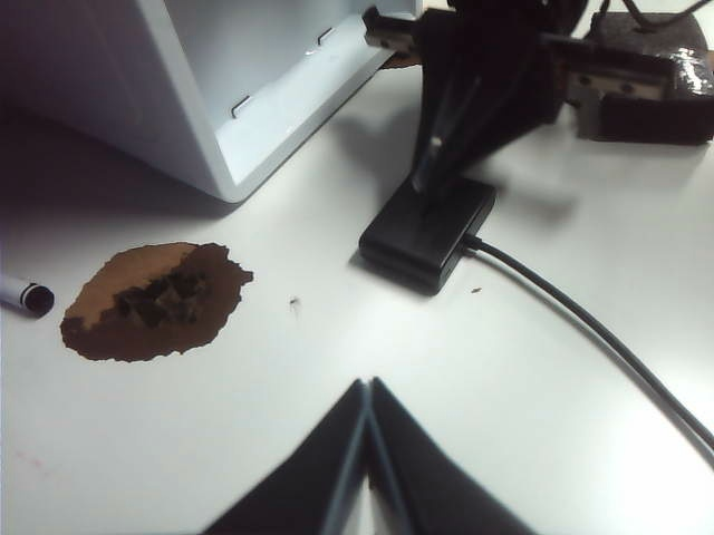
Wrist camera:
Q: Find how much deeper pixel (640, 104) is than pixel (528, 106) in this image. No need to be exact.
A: 6cm
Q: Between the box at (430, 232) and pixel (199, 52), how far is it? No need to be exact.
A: 19cm
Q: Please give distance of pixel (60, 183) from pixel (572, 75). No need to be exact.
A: 34cm
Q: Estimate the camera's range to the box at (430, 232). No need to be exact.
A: 26cm
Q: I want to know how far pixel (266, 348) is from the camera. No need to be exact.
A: 26cm
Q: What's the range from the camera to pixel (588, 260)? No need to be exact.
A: 27cm
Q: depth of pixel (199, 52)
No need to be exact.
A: 32cm
